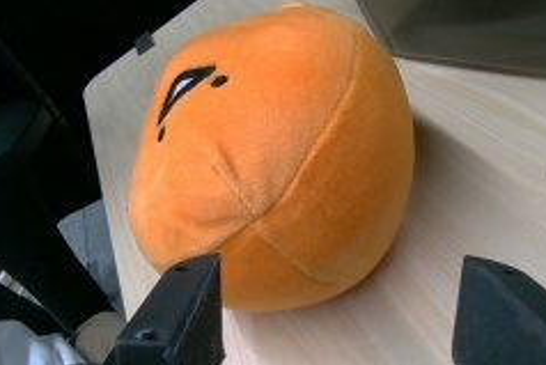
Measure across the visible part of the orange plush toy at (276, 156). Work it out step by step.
True span ≈ 9.7 cm
Opposite edges: (144, 133), (410, 181)
Span in pixels = √((410 - 144)² + (181 - 133)²) = 270 px
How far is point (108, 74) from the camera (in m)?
0.543
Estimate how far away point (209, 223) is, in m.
0.158
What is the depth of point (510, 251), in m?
0.193
